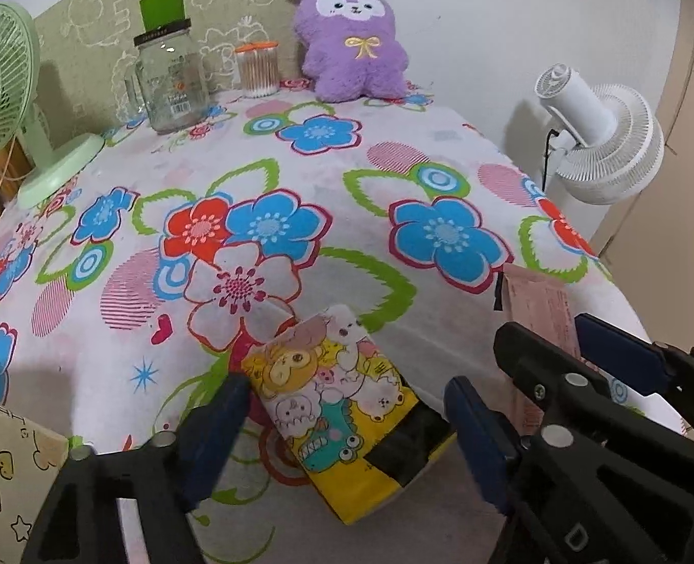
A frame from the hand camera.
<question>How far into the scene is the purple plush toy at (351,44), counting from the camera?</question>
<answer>302 millimetres, roughly.</answer>
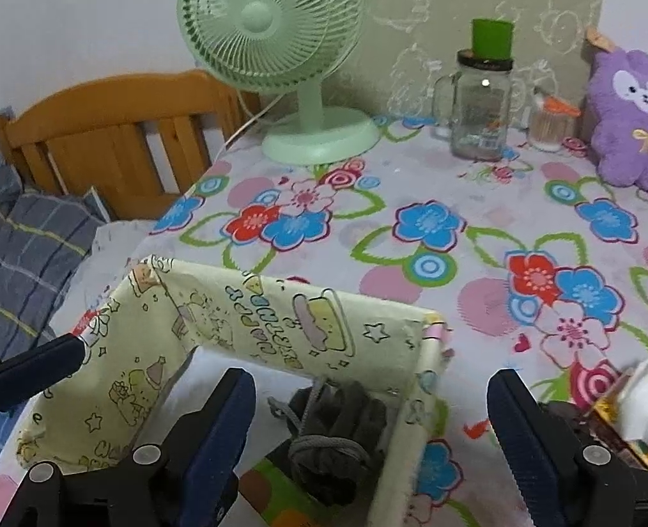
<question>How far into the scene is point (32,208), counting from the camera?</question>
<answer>834 millimetres, roughly.</answer>
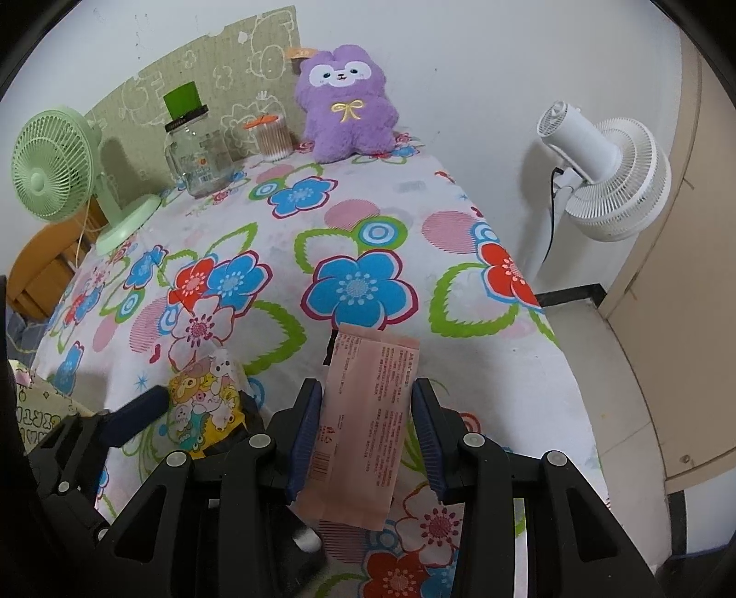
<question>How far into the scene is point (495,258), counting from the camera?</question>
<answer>207 millimetres, roughly.</answer>
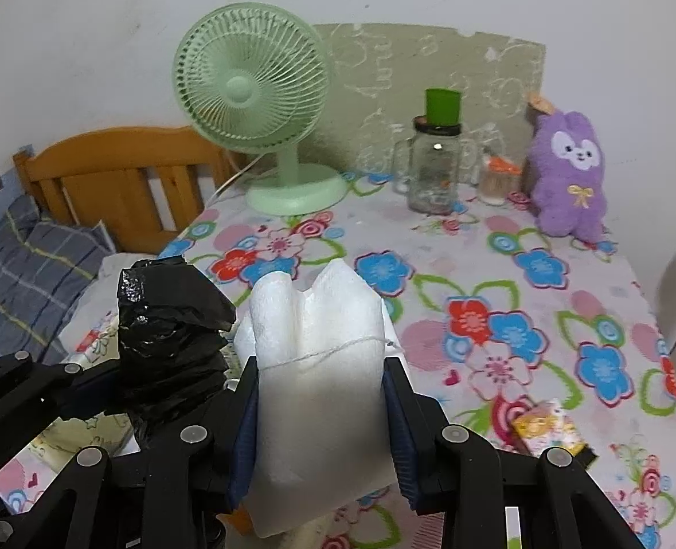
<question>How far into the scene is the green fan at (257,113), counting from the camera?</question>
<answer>410 millimetres, roughly.</answer>
